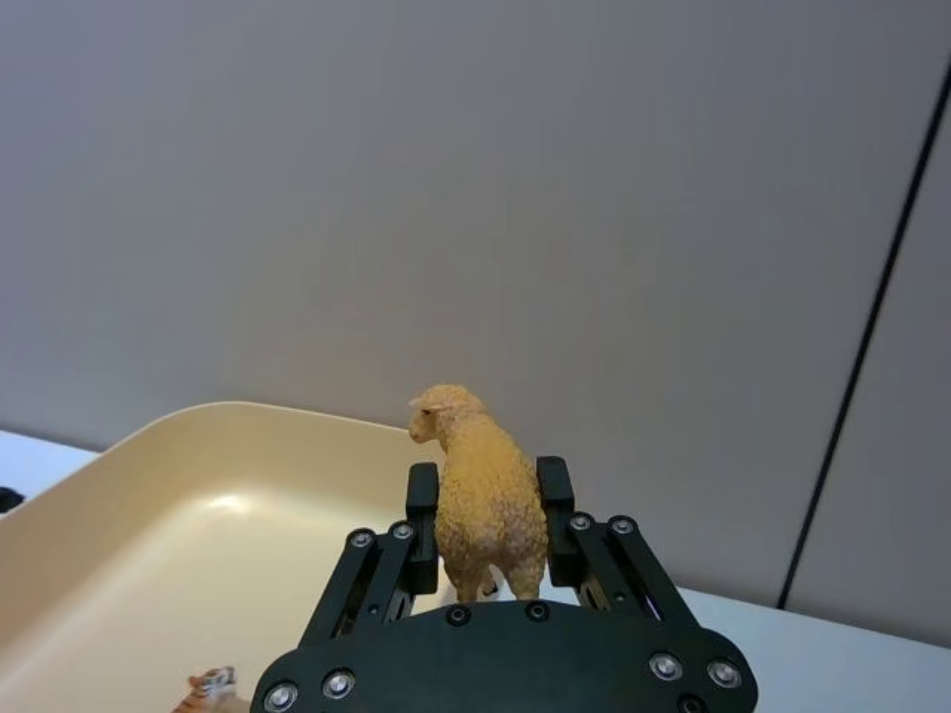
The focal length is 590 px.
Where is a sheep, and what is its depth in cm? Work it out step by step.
Pixel: (491, 516)
Edges: (439, 503), (535, 479)
Size in the image = sqrt((535 - 439)^2 + (503 - 479)^2) = 99 px
Real size: about 2.7 cm
Depth = focal length * real size / size in the image = 590 * 2.7 / 99 = 16.1 cm
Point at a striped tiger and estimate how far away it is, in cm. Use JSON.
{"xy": [213, 689], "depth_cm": 27.6}
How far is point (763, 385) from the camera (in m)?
0.320
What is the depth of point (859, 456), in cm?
31.8
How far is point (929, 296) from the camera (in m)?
0.280
